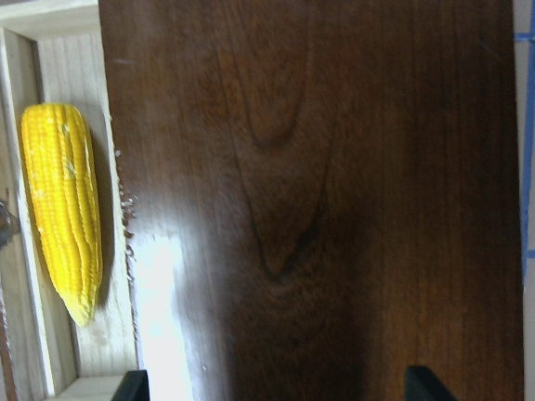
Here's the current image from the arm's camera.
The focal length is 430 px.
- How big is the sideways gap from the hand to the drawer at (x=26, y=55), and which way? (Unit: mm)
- That's 196 millimetres to the left.
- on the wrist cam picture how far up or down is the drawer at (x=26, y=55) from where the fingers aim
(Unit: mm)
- Move 177 millimetres up.
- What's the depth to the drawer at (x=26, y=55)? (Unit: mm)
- Maybe 366 millimetres.
